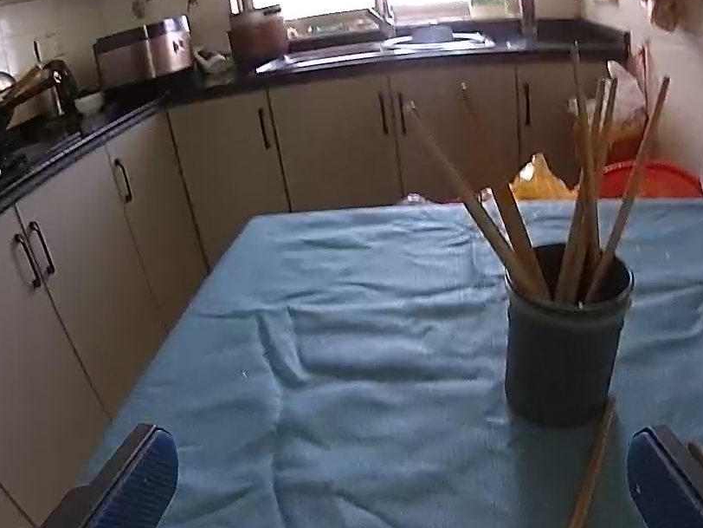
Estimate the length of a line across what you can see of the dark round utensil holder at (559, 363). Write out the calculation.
Physical size ≈ 7.2 cm
Edge pixels: (507, 338), (619, 342)
Apparent size = sqrt((619 - 507)^2 + (342 - 338)^2) = 112 px
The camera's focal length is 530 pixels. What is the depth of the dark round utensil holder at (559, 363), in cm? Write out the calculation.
Depth = focal length * physical size / apparent size = 530 * 7.2 / 112 = 34.1 cm
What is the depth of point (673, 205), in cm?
62.6
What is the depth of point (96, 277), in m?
1.190
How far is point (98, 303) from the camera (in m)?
1.194
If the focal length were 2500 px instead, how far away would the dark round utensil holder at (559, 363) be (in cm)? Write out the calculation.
Depth = focal length * physical size / apparent size = 2500 * 7.2 / 112 = 160.7 cm
